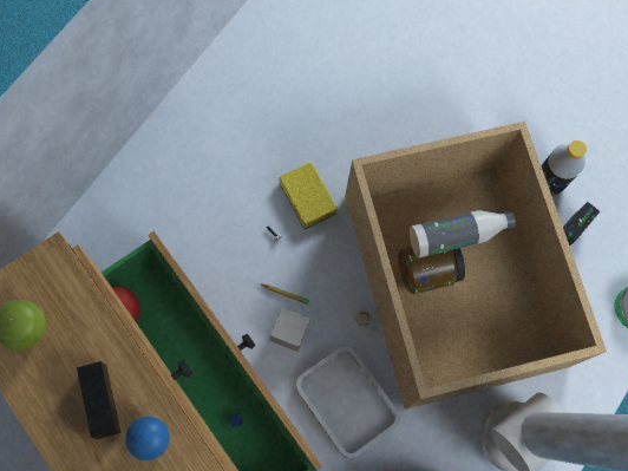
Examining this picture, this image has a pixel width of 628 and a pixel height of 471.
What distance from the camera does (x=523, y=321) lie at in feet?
4.613

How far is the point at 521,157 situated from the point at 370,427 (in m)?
0.525

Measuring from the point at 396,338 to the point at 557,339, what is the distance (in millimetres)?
305

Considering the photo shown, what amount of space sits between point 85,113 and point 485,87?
2.467 ft

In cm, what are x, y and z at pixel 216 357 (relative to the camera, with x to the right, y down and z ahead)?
(-16.6, 20.8, 135.2)

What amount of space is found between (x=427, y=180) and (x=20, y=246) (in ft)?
2.390

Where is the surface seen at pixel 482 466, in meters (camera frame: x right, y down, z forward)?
(0.283, 0.389, 1.331)

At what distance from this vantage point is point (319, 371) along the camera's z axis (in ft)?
4.486

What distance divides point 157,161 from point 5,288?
0.445 meters

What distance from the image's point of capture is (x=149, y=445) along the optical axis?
100.5cm

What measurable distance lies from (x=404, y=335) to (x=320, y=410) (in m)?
0.229

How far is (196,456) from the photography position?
1.055m

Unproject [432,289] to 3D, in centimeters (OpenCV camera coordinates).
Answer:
(20.6, 9.4, 138.0)

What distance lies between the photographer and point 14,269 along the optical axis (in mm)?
1123

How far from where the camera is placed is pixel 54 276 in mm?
1123

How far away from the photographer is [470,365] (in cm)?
137.9

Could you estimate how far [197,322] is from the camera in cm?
136.9

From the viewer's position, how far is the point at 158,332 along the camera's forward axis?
1.362 m
